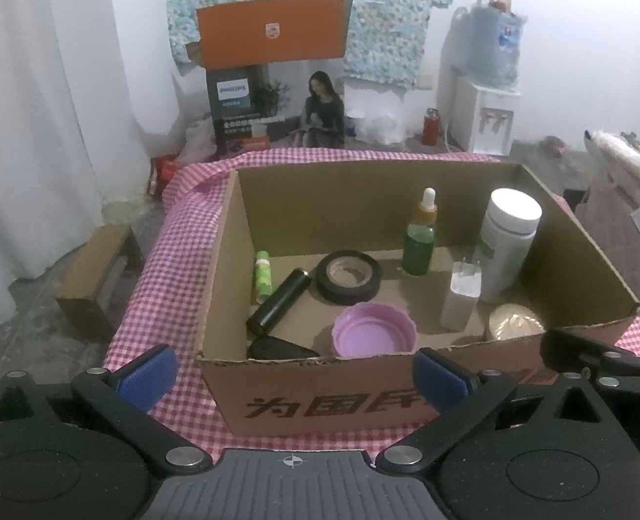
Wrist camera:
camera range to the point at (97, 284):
73 centimeters
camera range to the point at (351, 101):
167 centimeters
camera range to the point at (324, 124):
113 centimeters
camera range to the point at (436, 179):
35 centimeters
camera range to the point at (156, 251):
39 centimeters
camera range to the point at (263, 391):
19 centimeters
